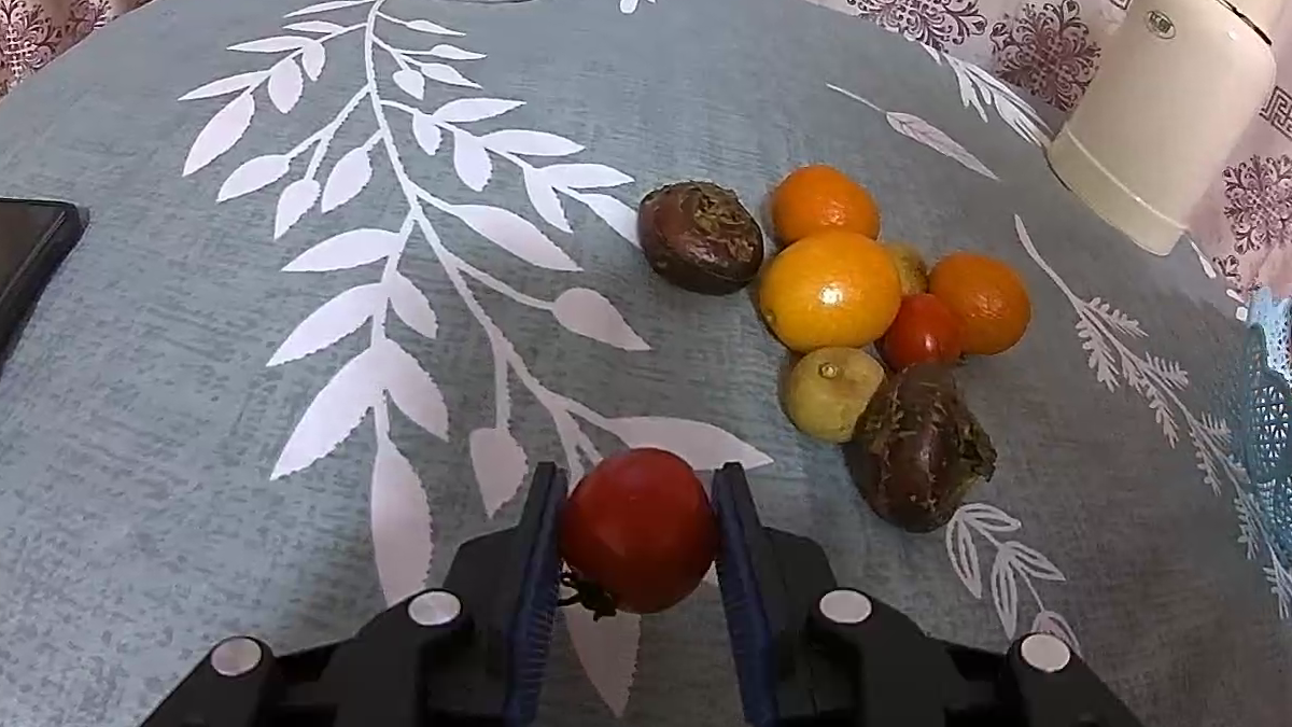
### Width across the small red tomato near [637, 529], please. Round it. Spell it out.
three centimetres

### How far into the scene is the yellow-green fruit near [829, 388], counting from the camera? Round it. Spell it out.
seventeen centimetres

